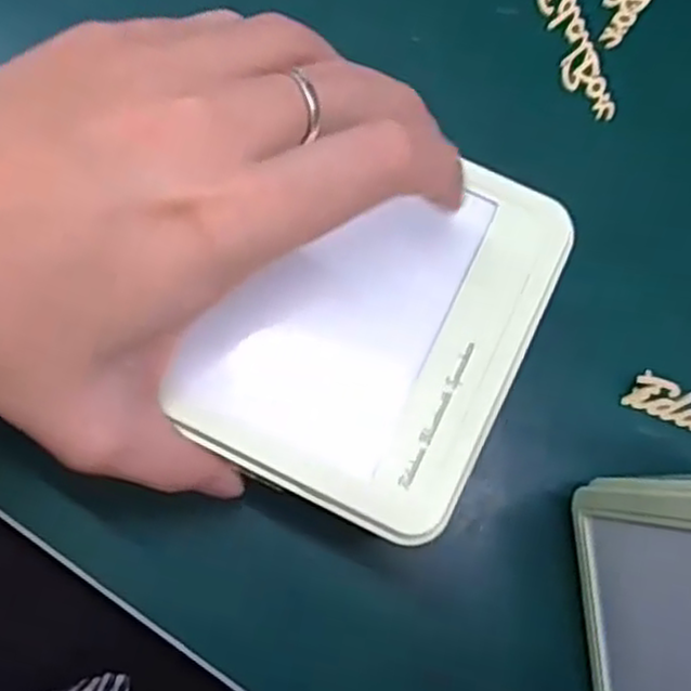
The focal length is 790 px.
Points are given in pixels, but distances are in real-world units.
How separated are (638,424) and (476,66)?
136mm

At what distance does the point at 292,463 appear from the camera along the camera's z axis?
0.675ft

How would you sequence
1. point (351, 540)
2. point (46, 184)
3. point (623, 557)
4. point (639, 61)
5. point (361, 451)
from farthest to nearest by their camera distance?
point (639, 61)
point (351, 540)
point (623, 557)
point (361, 451)
point (46, 184)

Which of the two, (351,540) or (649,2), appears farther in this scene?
(649,2)

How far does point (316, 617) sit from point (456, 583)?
0.156 feet

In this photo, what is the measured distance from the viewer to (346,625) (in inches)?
10.28

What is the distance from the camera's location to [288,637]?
26.2 cm

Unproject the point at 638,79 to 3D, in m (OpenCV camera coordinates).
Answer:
(0.103, -0.094, 0.292)

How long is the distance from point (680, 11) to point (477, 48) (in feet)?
0.247

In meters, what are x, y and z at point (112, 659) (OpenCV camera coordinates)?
(-0.097, 0.131, 0.320)

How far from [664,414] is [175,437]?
6.32 inches

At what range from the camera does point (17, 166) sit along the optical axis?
0.162 meters

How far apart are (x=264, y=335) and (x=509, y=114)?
5.33 inches

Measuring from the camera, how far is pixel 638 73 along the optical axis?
0.960 ft

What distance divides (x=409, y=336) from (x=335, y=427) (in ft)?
0.105

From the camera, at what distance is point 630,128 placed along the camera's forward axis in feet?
0.949

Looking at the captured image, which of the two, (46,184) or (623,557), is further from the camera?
(623,557)

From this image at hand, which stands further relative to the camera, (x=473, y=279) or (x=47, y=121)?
(x=473, y=279)

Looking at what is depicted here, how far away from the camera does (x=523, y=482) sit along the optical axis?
0.853ft

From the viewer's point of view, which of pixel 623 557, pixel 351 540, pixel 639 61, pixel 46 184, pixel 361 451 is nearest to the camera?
pixel 46 184

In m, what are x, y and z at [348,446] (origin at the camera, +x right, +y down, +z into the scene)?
(0.001, 0.027, 0.207)

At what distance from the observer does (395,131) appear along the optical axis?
0.171 m

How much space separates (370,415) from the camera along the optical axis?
0.209m
